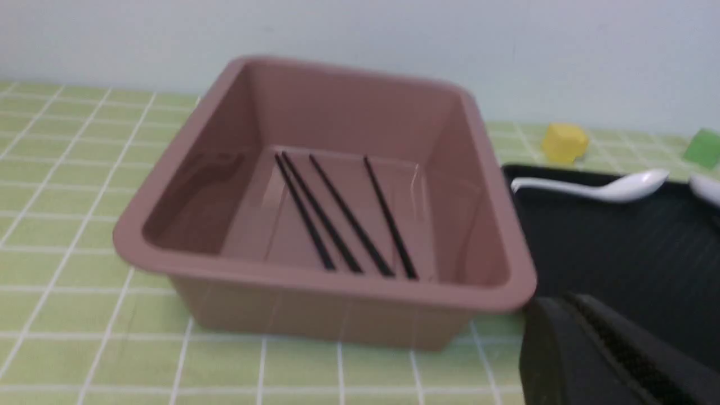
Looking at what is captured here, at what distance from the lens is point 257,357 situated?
0.314 meters

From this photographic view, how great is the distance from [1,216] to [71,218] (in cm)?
5.0

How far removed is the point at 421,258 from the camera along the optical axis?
41.0cm

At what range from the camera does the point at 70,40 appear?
546mm

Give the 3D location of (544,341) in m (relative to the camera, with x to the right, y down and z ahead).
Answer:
(0.036, 0.027, 0.099)

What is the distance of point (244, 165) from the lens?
1.489 ft

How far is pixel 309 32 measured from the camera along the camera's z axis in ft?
1.830

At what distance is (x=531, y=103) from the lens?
2.080 ft

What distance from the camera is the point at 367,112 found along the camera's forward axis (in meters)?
0.496

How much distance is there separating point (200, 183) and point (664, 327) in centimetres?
35.2

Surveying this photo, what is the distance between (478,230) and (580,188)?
8.20 inches

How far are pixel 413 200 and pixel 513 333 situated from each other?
0.529 ft

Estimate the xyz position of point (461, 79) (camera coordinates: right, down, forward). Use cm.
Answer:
(12.0, -14.7, 60.6)

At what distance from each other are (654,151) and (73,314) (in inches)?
25.11

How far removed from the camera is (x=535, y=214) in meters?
0.477

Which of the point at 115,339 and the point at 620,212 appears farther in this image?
the point at 620,212

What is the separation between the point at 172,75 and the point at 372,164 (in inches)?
10.04

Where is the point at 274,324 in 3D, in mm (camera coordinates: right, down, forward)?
(-53, 75, 313)

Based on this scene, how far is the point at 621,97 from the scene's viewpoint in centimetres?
63.9

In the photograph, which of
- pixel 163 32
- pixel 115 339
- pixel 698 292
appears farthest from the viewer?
pixel 163 32

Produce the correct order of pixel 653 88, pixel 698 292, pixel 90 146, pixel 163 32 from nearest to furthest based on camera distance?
pixel 698 292 → pixel 90 146 → pixel 163 32 → pixel 653 88

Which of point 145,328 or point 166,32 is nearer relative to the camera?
point 145,328

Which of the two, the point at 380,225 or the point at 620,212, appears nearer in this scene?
the point at 380,225
